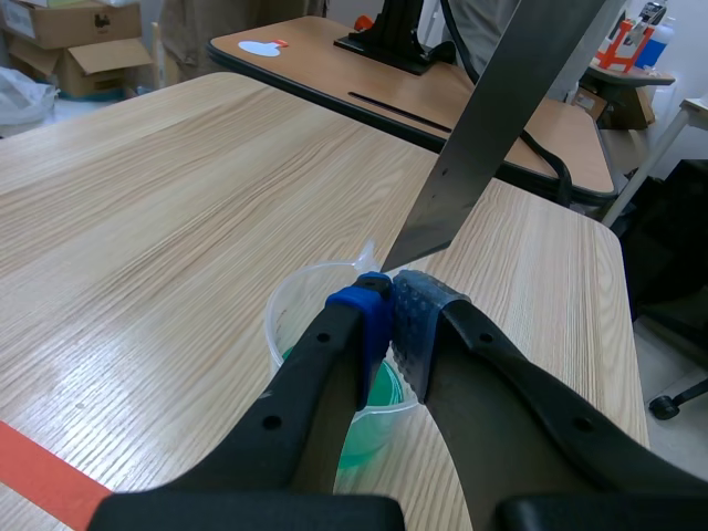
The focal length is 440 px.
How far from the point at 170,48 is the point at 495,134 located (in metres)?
2.06

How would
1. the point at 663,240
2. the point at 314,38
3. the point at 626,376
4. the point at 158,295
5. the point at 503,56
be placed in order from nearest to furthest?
the point at 503,56 < the point at 158,295 < the point at 626,376 < the point at 314,38 < the point at 663,240

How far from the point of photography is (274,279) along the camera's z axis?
0.34 metres

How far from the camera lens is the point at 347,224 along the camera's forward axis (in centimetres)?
42.2

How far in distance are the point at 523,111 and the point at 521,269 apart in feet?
1.06

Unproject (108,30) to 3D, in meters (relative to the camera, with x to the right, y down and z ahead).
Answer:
(-1.026, -1.009, 1.773)

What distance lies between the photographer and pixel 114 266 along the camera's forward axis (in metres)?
0.31

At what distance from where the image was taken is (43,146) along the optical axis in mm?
397

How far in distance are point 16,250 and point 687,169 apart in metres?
1.82

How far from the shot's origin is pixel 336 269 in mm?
239

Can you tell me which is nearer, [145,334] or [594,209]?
[145,334]

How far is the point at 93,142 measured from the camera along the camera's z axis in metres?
0.42

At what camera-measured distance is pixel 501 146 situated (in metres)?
0.15

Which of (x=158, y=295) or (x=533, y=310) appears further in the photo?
(x=533, y=310)

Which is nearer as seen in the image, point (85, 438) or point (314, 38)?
point (85, 438)

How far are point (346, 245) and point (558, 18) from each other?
0.29 m

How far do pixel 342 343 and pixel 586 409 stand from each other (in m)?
0.04

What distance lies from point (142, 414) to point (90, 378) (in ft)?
0.13

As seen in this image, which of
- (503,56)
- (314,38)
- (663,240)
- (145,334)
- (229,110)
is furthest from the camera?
(663,240)

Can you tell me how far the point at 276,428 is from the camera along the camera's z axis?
0.07m

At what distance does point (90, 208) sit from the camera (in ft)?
1.15

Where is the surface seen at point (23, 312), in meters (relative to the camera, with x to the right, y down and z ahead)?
(-0.209, 0.024, 0.269)

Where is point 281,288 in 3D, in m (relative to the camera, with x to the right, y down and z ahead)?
(-0.038, 0.007, 0.218)
